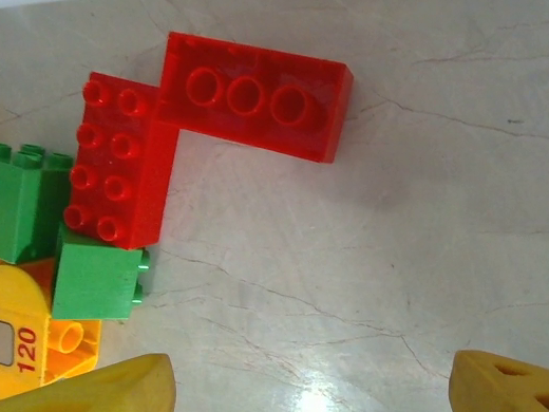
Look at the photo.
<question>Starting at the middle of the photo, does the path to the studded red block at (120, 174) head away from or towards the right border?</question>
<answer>Away from</answer>
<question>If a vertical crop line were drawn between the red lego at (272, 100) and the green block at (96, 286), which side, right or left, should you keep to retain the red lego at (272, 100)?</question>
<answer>Right</answer>
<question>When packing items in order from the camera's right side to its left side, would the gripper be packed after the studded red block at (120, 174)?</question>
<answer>No</answer>
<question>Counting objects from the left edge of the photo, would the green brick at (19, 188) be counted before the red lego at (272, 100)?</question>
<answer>Yes</answer>
